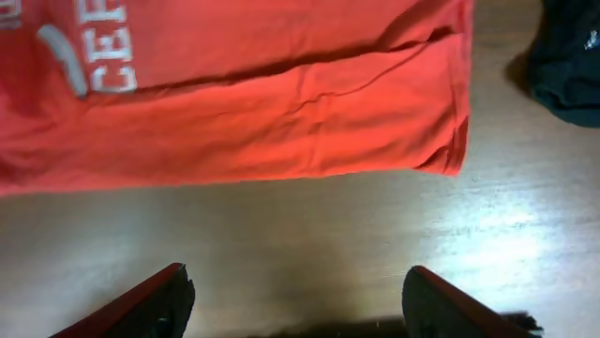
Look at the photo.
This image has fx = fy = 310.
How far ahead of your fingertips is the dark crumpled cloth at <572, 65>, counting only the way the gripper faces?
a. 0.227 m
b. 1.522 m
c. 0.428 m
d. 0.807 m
a.

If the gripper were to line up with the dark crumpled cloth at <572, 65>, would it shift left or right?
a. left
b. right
b.

